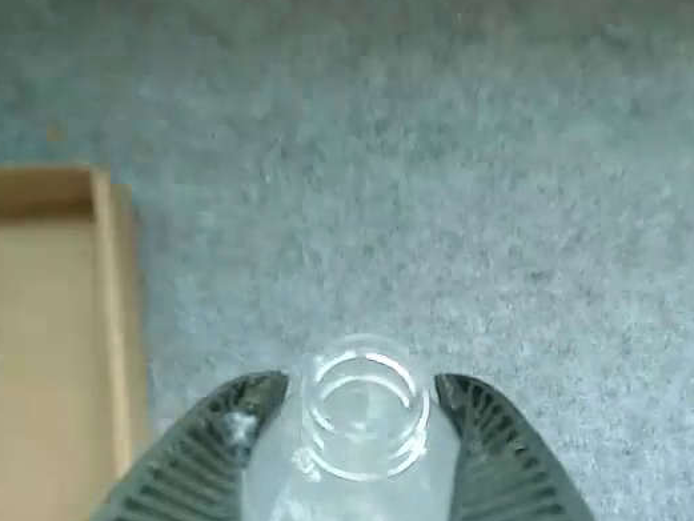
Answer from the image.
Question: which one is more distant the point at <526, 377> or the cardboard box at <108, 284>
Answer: point at <526, 377>

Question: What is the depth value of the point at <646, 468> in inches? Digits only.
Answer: 11.3

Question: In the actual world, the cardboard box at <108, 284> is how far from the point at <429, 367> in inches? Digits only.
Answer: 5.9

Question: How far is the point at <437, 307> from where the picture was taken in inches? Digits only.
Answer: 11.7

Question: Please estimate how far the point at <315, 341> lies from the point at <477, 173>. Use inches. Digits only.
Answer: 4.7

